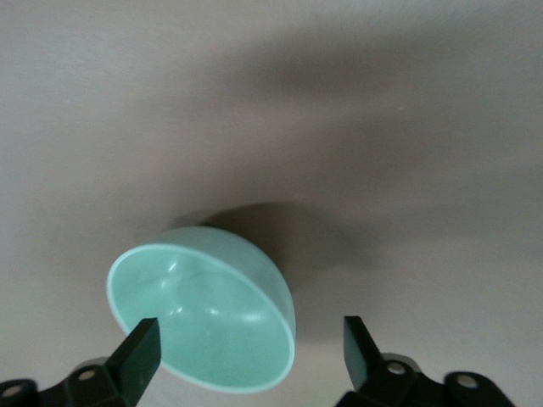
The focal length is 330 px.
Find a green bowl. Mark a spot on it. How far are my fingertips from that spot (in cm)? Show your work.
Where the fingertips would meet: pixel (252, 324), depth: about 16.4 cm
Green bowl: pixel (219, 298), depth: about 26.8 cm
Forward = object depth - fingertip depth = 26.8 - 16.4 = 10.4 cm
Right of the fingertips: about -3.4 cm
Down from the fingertips: about 1.7 cm
Total distance = sqrt(forward^2 + right^2 + down^2) = sqrt(10.4^2 + (-3.4)^2 + 1.7^2) = 11.1 cm
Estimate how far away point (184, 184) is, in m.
0.233
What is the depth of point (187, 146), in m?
0.218
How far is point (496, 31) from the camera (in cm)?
14.4
